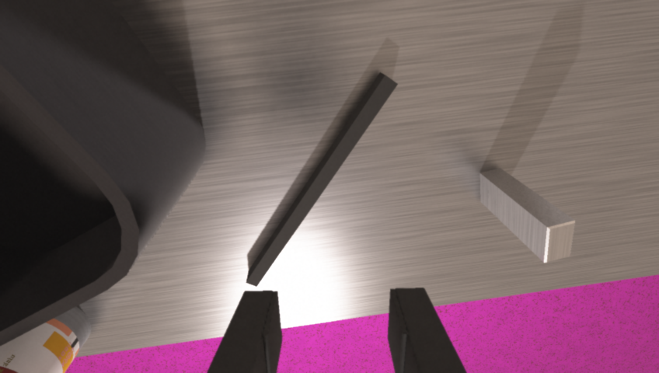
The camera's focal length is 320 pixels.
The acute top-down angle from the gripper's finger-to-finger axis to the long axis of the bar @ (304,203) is 56°.
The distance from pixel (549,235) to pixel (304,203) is 13.2 cm.
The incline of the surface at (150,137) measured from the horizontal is 90°.
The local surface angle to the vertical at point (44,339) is 0°.
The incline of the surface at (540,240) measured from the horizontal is 90°.
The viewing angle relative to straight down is 27°.
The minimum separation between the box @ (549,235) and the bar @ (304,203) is 8.8 cm.
